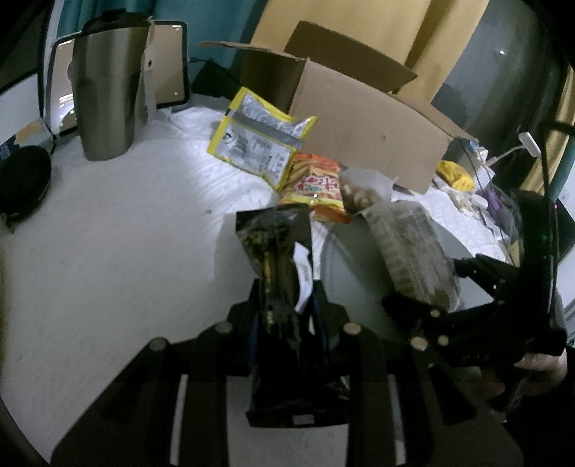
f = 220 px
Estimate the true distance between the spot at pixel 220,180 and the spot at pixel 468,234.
443 millimetres.
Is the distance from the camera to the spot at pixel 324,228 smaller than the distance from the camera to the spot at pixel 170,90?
Yep.
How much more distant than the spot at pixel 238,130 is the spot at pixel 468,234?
109 millimetres.
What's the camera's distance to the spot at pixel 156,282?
123 millimetres.
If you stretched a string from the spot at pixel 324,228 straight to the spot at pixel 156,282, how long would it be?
150 millimetres.
